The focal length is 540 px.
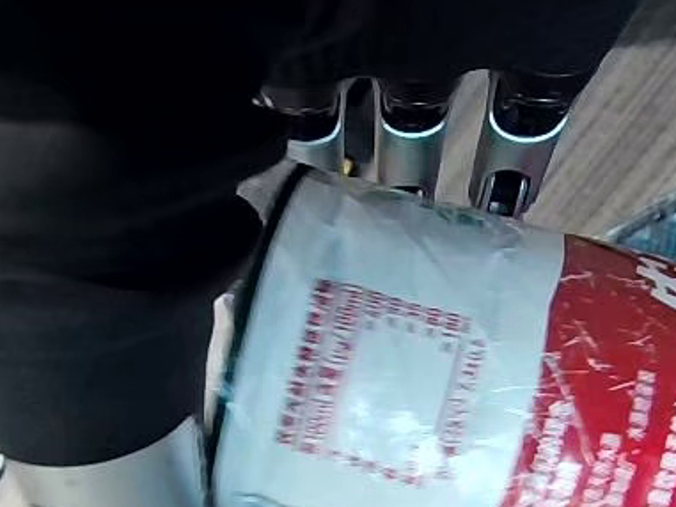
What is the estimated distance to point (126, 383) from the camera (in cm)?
6.1

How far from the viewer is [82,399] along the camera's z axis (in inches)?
2.33

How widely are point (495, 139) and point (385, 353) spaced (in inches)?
2.86

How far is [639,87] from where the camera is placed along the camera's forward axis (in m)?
0.580

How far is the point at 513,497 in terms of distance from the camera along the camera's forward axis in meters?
0.075

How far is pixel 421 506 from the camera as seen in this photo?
0.249 ft

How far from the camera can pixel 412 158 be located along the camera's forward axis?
0.491 feet

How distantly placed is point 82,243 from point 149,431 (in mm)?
27

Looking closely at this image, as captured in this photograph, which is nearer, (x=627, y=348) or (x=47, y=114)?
(x=47, y=114)

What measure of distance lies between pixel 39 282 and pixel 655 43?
68.5 centimetres

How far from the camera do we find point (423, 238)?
0.084 m

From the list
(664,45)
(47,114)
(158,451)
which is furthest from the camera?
(664,45)

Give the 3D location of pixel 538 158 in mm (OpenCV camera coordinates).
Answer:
(48, -22, 135)

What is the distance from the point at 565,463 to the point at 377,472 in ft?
0.090

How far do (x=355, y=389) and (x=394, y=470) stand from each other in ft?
0.045

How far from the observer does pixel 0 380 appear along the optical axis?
2.20 inches

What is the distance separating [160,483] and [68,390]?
2.1 cm

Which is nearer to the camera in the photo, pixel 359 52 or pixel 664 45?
pixel 359 52

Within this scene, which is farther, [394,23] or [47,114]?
[394,23]

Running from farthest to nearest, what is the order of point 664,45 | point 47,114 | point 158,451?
1. point 664,45
2. point 158,451
3. point 47,114

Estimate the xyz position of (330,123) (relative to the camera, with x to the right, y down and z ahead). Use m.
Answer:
(-0.002, -0.030, 0.133)

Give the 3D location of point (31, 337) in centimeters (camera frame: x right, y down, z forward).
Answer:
(-3.2, 0.9, 5.4)

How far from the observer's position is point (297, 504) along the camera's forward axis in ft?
0.267
